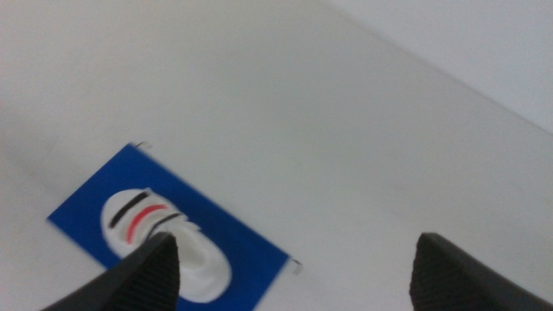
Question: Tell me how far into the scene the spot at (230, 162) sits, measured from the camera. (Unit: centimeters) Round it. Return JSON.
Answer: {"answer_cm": 39}

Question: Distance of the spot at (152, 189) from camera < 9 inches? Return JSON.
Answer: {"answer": false}

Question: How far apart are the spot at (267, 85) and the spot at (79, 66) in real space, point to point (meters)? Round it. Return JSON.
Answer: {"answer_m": 0.21}

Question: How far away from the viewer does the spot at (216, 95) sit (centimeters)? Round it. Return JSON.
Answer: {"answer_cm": 43}

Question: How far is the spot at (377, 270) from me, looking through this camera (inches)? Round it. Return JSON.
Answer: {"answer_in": 13}

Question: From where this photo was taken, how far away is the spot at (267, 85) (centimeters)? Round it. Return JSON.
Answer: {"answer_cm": 44}

